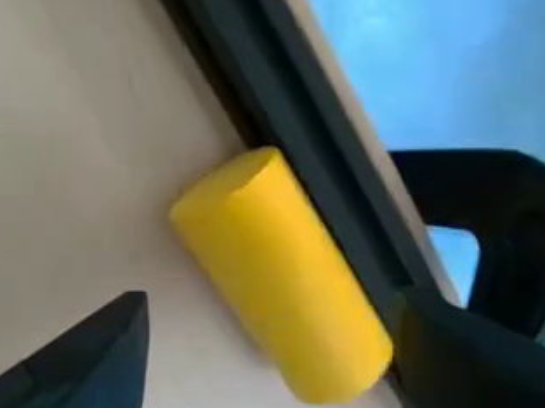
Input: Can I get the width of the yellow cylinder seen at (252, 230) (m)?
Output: Approx. 0.031 m.
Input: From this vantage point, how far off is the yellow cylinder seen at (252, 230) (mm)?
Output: Approx. 135 mm.
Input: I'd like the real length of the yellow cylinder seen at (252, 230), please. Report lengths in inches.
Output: Approx. 2.8 in.
